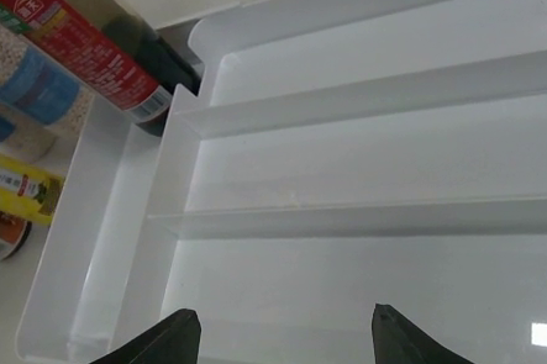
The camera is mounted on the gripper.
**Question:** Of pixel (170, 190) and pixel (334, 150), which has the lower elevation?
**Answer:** pixel (334, 150)

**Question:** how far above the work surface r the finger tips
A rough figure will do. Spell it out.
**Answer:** twelve centimetres

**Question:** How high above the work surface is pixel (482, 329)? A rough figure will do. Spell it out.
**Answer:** zero centimetres

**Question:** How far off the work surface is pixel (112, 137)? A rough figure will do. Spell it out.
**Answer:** two centimetres

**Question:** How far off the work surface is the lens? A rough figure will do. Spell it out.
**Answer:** twenty-five centimetres

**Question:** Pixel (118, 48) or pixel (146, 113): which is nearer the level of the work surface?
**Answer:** pixel (146, 113)

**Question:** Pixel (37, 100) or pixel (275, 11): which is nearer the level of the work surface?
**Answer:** pixel (275, 11)

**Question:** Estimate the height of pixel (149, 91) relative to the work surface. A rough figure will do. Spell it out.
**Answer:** five centimetres

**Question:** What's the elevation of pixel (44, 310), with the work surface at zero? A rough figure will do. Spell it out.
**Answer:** three centimetres

